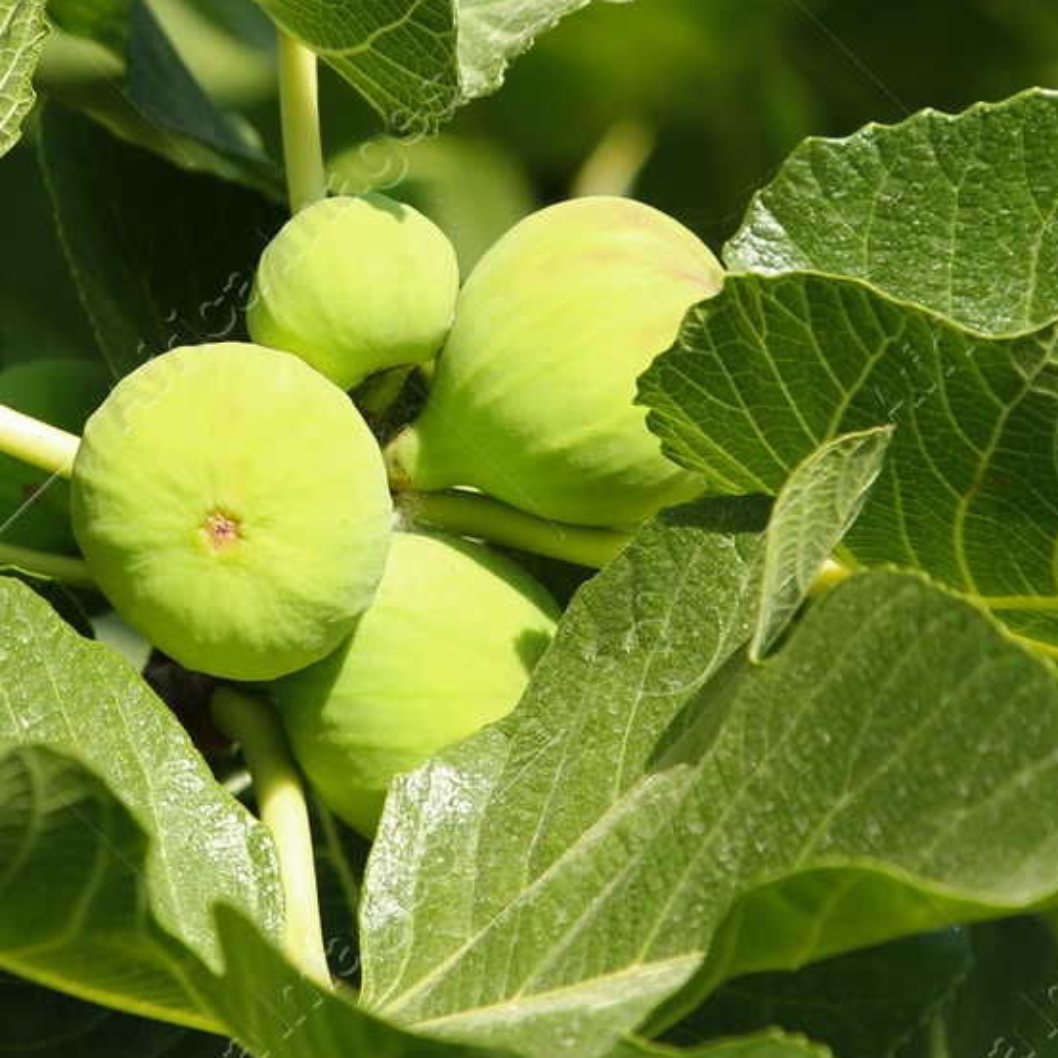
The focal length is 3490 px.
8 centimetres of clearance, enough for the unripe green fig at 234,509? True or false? true
